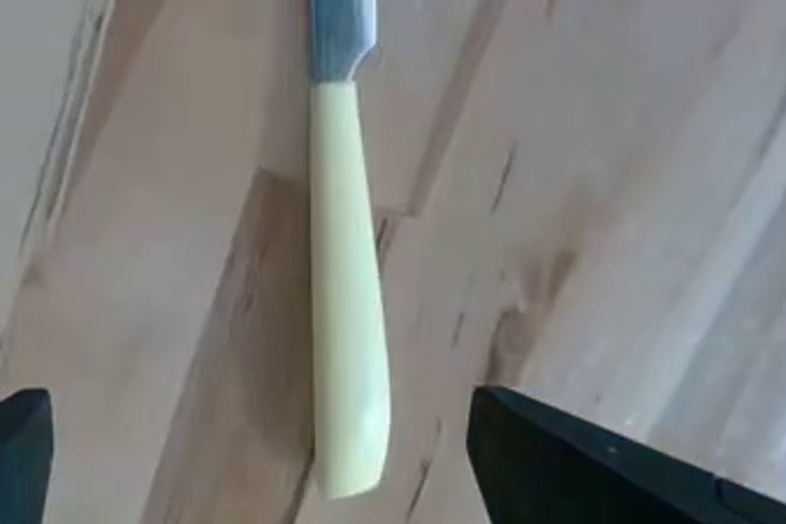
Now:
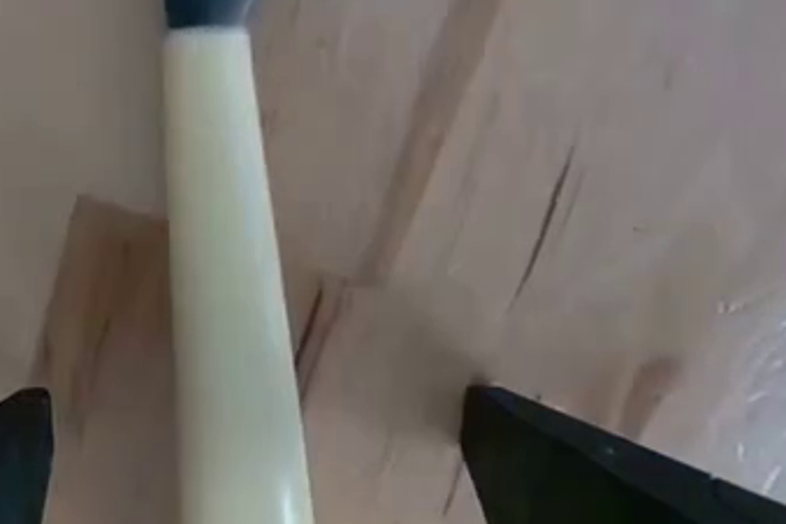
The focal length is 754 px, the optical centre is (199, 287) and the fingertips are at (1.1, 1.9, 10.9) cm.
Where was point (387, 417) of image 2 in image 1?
[424, 289]
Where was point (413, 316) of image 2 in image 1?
[435, 233]
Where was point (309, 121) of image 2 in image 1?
[382, 128]
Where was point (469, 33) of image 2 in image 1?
[463, 80]
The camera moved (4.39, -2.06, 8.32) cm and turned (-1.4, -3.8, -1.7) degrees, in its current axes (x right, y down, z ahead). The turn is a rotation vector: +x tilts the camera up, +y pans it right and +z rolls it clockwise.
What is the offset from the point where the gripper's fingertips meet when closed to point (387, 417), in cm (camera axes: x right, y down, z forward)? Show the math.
Match in image 1: (424, 289)
Lens distortion: small
With the camera's turn undone = (424, 289) rotated by (1.4, 3.8, 1.7) degrees = (480, 278)
Disparity in y = 278 − 417 = -139 px
Pixels from centre = 278 − 287 = -9 px
Depth = (focal length × move down − pixels from centre × move ahead) / disparity = (754 × (-2.06) − (-9) × 8.32) / (-139) = (-1553.24 − (-74.88)) / (-139) = -1478.36 / (-139) = 10.6 cm
Right of the camera = (x − centre x) × depth / focal length = (387 − 199) × 10.6 / 754 = 2.6 cm
Down from the camera = (y − centre y) × depth / focal length = (417 − 287) × 10.6 / 754 = 1.8 cm
Offset = (right, down, depth) − fingertips = (2.6, 1.8, 10.6) − (1.1, 1.9, 10.9) = (1.5, -0.1, -0.3) cm
Is that point where the fingertips would close? yes
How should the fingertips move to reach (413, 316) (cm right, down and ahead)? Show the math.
Match in image 1: (435, 233)
Lens distortion: small
With the camera's turn undone = (435, 233) rotated by (1.4, 3.8, 1.7) degrees = (494, 221)
Disparity in y = 221 − 316 = -95 px
Pixels from centre = 221 − 287 = -66 px
Depth = (focal length × move down − pixels from centre × move ahead) / disparity = (754 × (-2.06) − (-66) × 8.32) / (-95) = (-1553.24 − (-549.12)) / (-95) = -1004.12 / (-95) = 10.6 cm
Right of the camera = (x − centre x) × depth / focal length = (413 − 199) × 10.6 / 754 = 3.0 cm
Down from the camera = (y − centre y) × depth / focal length = (316 − 287) × 10.6 / 754 = 0.4 cm
Offset = (right, down, depth) − fingertips = (3.0, 0.4, 10.6) − (1.1, 1.9, 10.9) = (1.9, -1.5, -0.3) cm
Is that point where the fingertips would close? maybe
